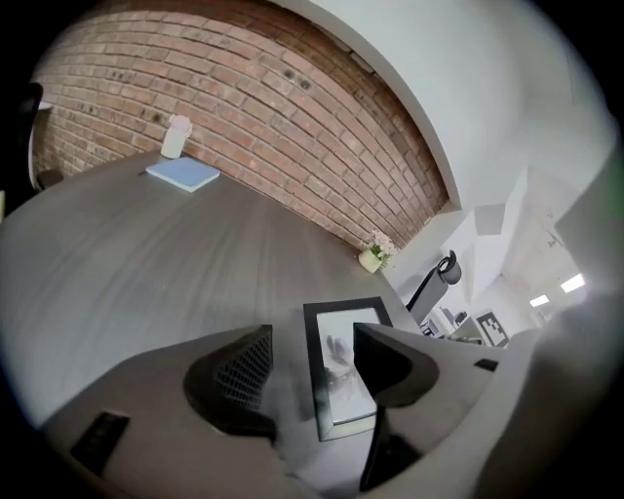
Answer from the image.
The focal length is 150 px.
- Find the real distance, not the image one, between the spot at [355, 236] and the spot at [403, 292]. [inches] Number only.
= 22.0
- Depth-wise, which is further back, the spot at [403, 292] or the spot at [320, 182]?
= spot at [403, 292]
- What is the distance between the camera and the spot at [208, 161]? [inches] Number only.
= 17.6
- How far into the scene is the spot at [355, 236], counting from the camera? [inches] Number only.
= 32.2
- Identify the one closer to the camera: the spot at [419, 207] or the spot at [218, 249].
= spot at [218, 249]
